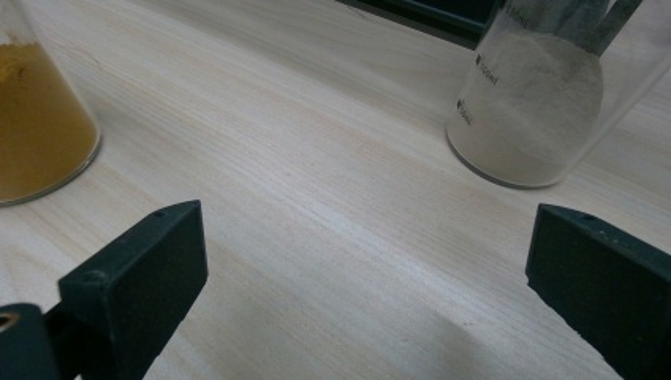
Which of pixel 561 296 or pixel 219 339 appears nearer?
pixel 561 296

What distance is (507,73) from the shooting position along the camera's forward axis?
0.401 ft

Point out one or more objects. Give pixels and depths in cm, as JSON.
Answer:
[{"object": "white-powder jar", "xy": [527, 103], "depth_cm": 12.2}, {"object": "amber jar", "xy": [35, 119], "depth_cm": 11.8}]

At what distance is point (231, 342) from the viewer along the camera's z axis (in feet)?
0.343

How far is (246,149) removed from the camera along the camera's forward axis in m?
0.153

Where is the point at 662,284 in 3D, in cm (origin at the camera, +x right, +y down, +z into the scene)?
(5.5, 1.6, 5.8)

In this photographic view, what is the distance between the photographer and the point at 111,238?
0.403 ft

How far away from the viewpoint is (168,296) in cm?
6.7

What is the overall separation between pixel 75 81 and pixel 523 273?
0.738 feet

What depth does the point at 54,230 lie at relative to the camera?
0.123m

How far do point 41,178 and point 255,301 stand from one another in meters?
0.094

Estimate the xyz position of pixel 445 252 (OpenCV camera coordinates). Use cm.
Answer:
(4.1, 2.4, 12.8)

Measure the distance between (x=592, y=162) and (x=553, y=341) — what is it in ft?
0.319

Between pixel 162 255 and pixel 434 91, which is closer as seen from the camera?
pixel 162 255

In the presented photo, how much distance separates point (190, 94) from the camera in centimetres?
17.4

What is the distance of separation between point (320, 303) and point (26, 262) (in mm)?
100

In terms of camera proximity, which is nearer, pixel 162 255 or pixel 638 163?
pixel 162 255

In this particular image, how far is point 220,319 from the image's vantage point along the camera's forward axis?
0.108 metres
